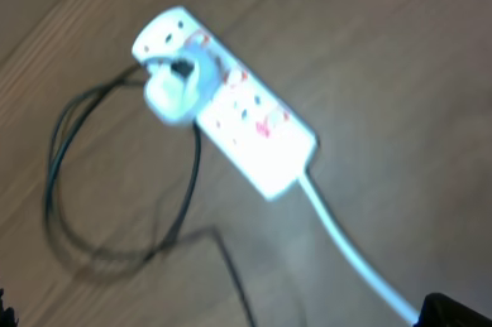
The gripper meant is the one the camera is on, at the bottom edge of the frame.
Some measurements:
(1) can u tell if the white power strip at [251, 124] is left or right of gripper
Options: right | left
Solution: right
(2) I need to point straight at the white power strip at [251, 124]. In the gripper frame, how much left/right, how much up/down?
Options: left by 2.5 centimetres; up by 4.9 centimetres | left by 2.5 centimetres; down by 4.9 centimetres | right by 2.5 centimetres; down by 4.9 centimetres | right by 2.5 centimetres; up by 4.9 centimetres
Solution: right by 2.5 centimetres; down by 4.9 centimetres
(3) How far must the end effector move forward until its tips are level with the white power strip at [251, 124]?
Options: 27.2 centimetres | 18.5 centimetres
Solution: 27.2 centimetres
